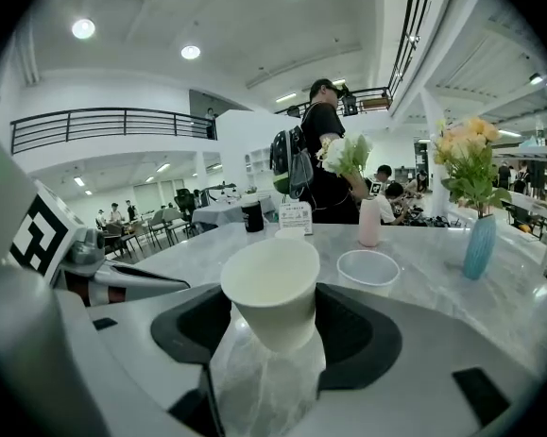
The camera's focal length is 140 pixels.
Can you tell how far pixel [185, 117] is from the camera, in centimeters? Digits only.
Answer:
349.0
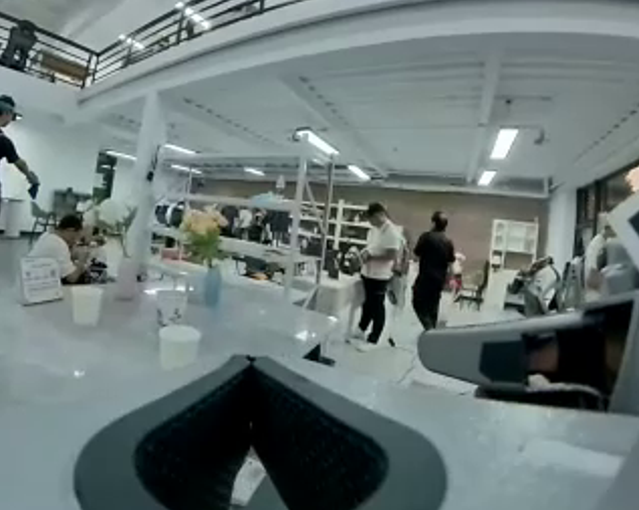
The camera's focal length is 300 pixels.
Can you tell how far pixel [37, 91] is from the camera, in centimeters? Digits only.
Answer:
288.9
